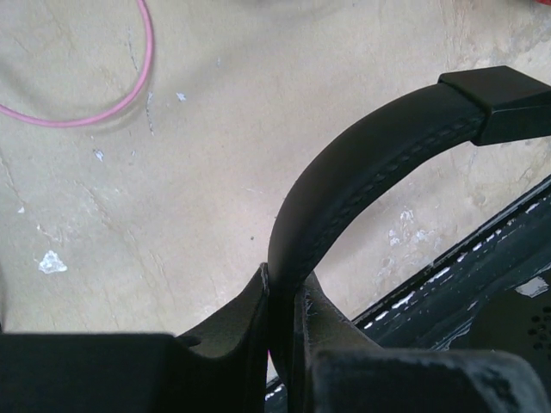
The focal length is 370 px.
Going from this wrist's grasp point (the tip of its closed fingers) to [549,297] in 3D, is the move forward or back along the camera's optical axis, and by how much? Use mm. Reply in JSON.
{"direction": "forward", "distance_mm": 24}

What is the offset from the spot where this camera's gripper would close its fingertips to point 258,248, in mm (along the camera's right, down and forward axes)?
(-19, 7, 154)

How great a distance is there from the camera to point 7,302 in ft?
0.915

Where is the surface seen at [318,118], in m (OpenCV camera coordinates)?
(0.035, -0.071, 0.295)

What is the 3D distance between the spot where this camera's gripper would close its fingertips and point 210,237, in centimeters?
15.7

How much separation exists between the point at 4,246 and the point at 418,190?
32.1 centimetres

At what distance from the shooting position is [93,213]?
0.917 feet

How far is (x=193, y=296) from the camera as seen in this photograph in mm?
299

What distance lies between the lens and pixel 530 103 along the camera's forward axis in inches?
3.43

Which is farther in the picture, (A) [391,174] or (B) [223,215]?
(B) [223,215]

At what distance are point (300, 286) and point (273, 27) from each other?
232mm

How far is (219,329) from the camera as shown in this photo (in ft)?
0.274

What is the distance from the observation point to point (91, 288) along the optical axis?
0.939 ft

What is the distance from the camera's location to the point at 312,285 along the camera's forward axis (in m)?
0.117

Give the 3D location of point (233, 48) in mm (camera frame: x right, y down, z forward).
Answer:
(-30, -117, 279)

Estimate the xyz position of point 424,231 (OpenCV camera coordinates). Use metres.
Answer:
(0.135, 0.023, 0.324)

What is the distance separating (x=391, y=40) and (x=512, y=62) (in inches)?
4.77

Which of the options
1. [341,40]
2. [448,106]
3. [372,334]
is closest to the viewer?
[448,106]

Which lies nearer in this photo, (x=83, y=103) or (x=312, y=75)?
(x=83, y=103)

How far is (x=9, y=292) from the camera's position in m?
0.278

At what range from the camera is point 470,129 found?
3.50 inches

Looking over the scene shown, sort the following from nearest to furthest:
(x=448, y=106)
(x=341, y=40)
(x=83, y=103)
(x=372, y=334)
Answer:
1. (x=448, y=106)
2. (x=83, y=103)
3. (x=341, y=40)
4. (x=372, y=334)

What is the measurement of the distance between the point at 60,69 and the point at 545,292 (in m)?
0.326

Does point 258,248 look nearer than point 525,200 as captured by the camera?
Yes

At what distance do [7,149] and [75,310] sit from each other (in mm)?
122

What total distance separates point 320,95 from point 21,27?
8.15 inches

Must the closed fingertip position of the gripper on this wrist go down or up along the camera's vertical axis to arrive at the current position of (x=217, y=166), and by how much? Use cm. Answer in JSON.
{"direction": "up", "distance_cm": 5.7}
